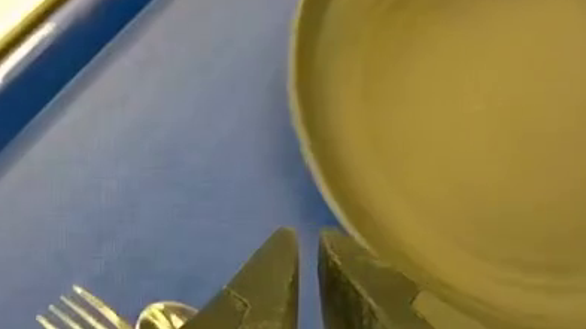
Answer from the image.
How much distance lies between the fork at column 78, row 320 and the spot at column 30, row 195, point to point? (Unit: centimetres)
Around 7.2 centimetres.

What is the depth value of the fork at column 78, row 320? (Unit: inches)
Close to 8.8 inches.

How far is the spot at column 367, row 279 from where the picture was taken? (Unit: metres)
Estimated at 0.079 metres.

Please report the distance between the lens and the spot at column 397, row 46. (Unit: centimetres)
Estimated at 26.2 centimetres.

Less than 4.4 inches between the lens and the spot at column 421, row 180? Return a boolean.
False

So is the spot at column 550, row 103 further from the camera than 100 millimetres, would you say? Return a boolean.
True

